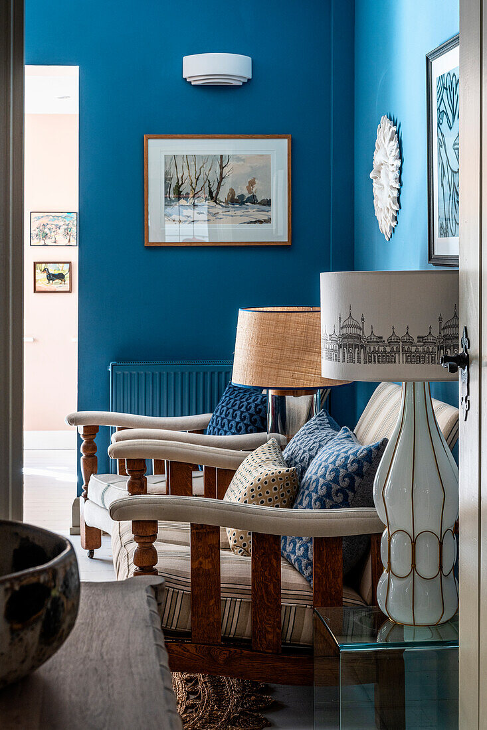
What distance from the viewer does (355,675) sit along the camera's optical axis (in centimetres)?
160

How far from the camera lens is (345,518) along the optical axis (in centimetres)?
180

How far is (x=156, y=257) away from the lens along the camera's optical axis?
3.74 meters

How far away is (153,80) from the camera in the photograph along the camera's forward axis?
3656 millimetres

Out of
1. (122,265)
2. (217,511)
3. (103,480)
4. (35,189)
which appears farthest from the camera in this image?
(35,189)

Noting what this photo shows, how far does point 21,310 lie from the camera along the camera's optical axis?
3.19 feet

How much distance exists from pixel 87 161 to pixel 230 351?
116cm

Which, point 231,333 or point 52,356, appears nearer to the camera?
point 231,333

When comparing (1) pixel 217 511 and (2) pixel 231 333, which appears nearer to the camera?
(1) pixel 217 511

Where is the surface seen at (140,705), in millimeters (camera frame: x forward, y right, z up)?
(546, -74, -245)

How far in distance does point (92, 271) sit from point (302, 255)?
1043 mm

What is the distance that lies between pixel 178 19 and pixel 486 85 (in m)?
2.71

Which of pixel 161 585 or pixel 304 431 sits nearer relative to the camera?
pixel 161 585

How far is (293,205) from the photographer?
3754mm

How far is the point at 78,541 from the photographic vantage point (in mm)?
3701

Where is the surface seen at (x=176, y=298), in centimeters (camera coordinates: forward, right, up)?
(376, -33, 33)

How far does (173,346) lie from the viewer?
3.77 meters

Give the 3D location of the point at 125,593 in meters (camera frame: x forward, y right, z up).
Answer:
(0.75, -0.12, -0.23)

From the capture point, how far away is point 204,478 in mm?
2654

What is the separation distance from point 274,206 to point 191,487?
1.68 m

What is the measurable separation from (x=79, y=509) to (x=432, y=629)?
7.92 ft

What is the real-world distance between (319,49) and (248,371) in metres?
1.89

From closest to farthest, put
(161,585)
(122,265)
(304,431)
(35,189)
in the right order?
(161,585) < (304,431) < (122,265) < (35,189)
